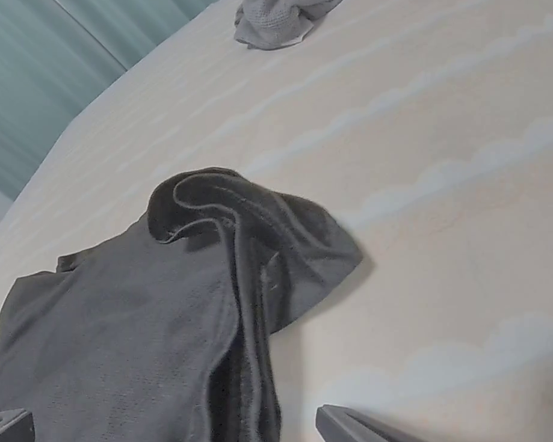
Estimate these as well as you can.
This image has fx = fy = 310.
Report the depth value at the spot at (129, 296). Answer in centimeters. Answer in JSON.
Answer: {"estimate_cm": 15.7}
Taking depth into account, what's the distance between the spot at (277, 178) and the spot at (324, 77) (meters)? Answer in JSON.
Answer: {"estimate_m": 0.108}
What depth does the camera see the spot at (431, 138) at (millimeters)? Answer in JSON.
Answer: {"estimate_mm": 159}
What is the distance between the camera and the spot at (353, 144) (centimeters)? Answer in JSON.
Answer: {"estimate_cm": 18.3}
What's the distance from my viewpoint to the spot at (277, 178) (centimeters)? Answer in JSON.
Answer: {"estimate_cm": 19.5}
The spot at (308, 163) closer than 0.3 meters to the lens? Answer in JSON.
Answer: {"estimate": true}
